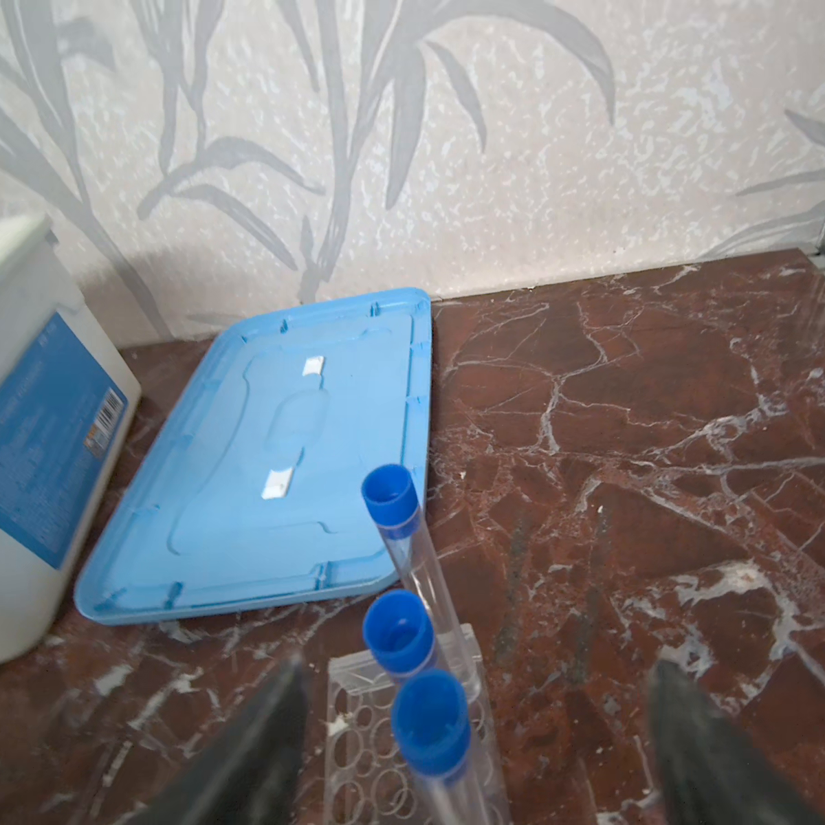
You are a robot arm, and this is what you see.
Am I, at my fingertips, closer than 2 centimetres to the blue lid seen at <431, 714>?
yes
